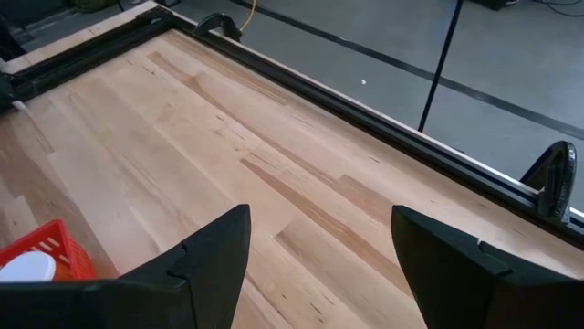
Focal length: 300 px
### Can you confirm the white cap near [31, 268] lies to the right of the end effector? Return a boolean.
false

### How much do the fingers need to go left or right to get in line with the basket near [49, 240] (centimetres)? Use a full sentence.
To line the gripper up with the basket near [49, 240], it needs to move 25 centimetres left.

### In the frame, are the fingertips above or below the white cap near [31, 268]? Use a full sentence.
The fingertips appear above the white cap near [31, 268] in the frame.

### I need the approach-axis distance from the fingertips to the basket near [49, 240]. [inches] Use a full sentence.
The along-axis distance from the fingertips to the basket near [49, 240] works out to 6 inches.

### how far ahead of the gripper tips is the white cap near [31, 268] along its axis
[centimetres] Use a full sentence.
In the pointing direction, the distance still to close between the jaws and the white cap near [31, 268] is 10 centimetres.

